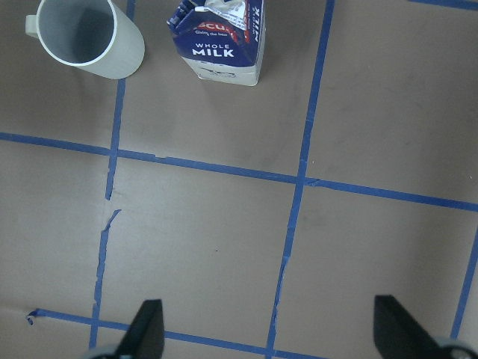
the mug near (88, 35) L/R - Left.
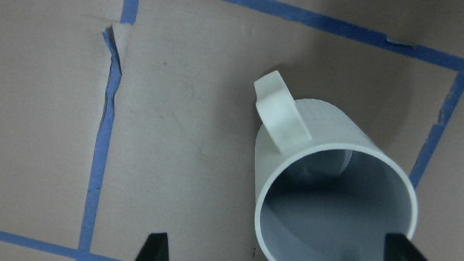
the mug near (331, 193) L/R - Right.
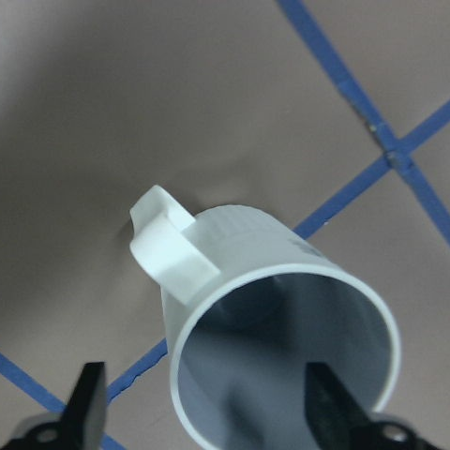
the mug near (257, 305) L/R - Right.
